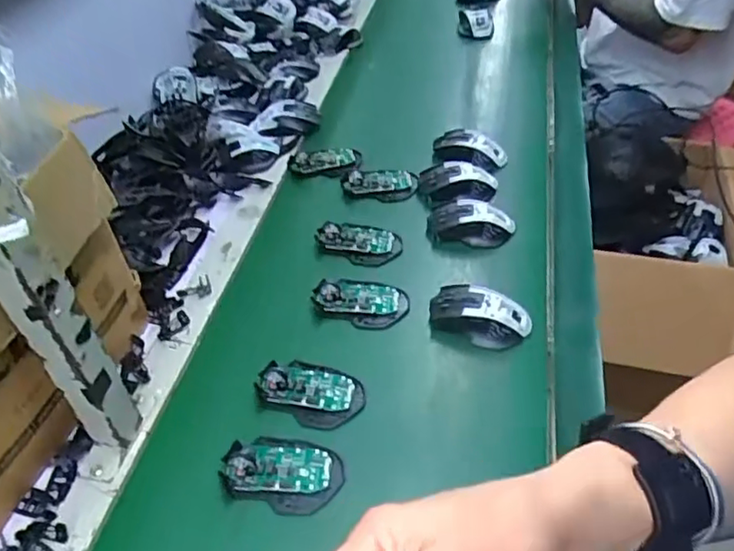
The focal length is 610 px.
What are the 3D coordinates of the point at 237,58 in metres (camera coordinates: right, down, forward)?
(-0.242, -0.405, 1.143)

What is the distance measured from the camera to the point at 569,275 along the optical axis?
0.756 metres

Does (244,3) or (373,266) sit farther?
(244,3)

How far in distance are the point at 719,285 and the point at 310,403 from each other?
699 mm

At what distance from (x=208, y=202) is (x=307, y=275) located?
0.228 metres

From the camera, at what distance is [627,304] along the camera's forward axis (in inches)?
38.83

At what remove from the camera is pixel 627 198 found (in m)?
1.084

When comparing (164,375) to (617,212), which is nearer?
(164,375)

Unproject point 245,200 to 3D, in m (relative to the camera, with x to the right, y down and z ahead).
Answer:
(-0.181, -0.112, 0.913)

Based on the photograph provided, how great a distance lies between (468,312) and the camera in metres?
0.687

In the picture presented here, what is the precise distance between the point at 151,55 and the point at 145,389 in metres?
0.743

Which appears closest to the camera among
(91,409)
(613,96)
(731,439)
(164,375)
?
(731,439)

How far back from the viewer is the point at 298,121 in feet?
3.441

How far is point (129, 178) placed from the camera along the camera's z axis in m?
0.950

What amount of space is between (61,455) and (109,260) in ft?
0.661

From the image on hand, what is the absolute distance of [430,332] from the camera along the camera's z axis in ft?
2.328

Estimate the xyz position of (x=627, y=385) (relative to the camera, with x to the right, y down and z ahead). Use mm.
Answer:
(408, 173, 957)

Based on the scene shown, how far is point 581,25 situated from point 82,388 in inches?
50.45

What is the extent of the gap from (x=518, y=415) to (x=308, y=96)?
0.698 metres

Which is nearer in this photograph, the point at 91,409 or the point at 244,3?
the point at 91,409

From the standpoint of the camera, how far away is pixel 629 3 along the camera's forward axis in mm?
1162

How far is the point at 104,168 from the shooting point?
0.931 m

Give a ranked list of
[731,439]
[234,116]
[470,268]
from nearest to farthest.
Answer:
[731,439]
[470,268]
[234,116]
